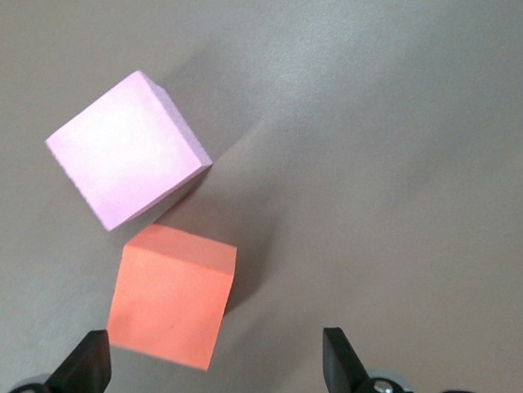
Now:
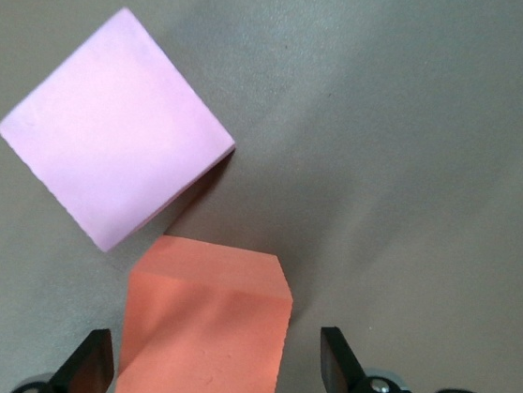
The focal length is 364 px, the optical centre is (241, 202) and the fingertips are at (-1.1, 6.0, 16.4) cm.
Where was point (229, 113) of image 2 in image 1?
[210, 137]
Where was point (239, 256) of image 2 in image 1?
[207, 244]
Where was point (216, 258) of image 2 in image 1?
[188, 244]
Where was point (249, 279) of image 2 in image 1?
[208, 261]
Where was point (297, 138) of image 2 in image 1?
[259, 160]
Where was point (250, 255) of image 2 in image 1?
[216, 244]
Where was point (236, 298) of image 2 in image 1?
[196, 272]
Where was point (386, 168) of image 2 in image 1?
[326, 187]
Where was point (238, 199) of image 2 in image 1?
[212, 202]
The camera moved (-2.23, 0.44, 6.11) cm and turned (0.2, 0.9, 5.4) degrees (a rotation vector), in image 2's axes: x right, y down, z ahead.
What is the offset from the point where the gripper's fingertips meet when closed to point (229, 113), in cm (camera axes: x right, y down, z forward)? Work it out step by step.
Match in image 1: (210, 137)
Lens distortion: small
With the camera's turn undone = (210, 137) rotated by (-0.2, -0.9, -5.4) degrees = (198, 142)
Disparity in x = 198 − 229 = -31 px
Pixels from centre = 198 − 241 = -43 px
Depth = (focal length × move right − pixels from centre × move ahead) / disparity = (364 × (-2.23) − (-43) × 6.11) / (-31) = (-811.72 − (-262.73)) / (-31) = -548.99 / (-31) = 17.7 cm
Right of the camera = (x − centre x) × depth / focal length = (229 − 241) × 17.7 / 364 = -0.6 cm
Down from the camera = (y − centre y) × depth / focal length = (113 − 202) × 17.7 / 364 = -4.3 cm
From the fingertips = (right, down, depth) − fingertips = (-0.6, -4.3, 17.7) − (-1.1, 6.0, 16.4) = (0.5, -10.3, 1.3) cm
Would closing now pinch that exact spot? no
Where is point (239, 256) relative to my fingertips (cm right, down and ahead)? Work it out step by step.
Match in image 1: (207, 244)
Lens distortion: small
With the camera's turn undone = (207, 244) rotated by (-0.2, -0.9, -5.4) degrees = (205, 249)
Disparity in x = 205 − 239 = -34 px
Pixels from centre = 205 − 241 = -36 px
Depth = (focal length × move right − pixels from centre × move ahead) / disparity = (364 × (-2.23) − (-36) × 6.11) / (-34) = (-811.72 − (-219.96)) / (-34) = -591.76 / (-34) = 17.4 cm
Right of the camera = (x − centre x) × depth / focal length = (239 − 241) × 17.4 / 364 = -0.1 cm
Down from the camera = (y − centre y) × depth / focal length = (256 − 202) × 17.4 / 364 = 2.6 cm
From the fingertips = (right, down, depth) − fingertips = (-0.1, 2.6, 17.4) − (-1.1, 6.0, 16.4) = (1.0, -3.4, 1.0) cm
Would closing now pinch that exact spot? no
